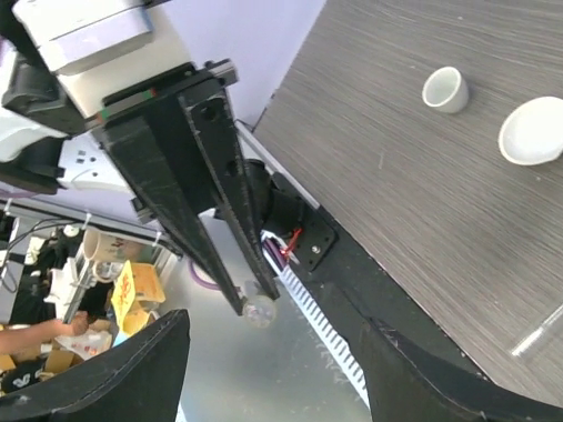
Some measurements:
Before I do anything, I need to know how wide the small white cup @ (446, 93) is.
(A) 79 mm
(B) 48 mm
(B) 48 mm
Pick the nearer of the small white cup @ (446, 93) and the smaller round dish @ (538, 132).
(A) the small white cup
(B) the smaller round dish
(B) the smaller round dish
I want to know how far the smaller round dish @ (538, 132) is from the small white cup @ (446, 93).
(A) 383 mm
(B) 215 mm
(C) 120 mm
(C) 120 mm
